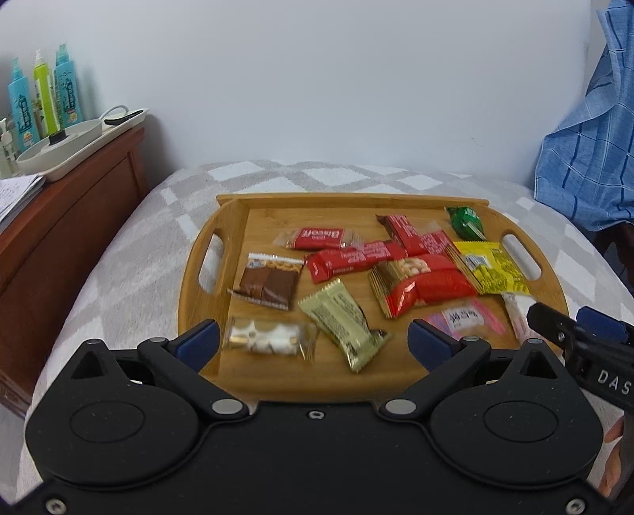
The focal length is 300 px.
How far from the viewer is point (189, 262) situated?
23.5 centimetres

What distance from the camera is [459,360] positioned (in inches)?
3.12

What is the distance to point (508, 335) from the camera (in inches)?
8.46

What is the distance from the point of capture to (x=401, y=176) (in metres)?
0.524

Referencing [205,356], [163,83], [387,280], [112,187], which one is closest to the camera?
[205,356]

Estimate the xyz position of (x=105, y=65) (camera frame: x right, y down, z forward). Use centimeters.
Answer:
(-44.0, -38.6, 40.8)

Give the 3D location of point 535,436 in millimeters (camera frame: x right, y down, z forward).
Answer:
(47, 39, 40)

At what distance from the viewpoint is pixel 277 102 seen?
511 millimetres

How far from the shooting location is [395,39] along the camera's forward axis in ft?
1.420

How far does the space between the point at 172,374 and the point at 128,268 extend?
29.4cm

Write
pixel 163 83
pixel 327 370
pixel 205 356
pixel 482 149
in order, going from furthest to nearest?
pixel 482 149, pixel 163 83, pixel 327 370, pixel 205 356

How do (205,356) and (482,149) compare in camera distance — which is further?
(482,149)

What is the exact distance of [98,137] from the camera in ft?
1.125

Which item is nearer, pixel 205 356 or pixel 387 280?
pixel 205 356

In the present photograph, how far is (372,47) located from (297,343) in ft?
1.694

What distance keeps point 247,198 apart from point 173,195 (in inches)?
6.79

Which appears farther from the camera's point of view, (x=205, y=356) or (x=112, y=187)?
(x=112, y=187)

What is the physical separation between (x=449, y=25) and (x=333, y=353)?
1.970 feet

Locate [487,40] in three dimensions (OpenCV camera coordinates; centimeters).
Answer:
(35.0, -43.0, 41.3)

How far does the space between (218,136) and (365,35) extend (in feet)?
1.148

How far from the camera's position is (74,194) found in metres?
0.287

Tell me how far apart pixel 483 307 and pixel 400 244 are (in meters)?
0.108

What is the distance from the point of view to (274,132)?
549 millimetres
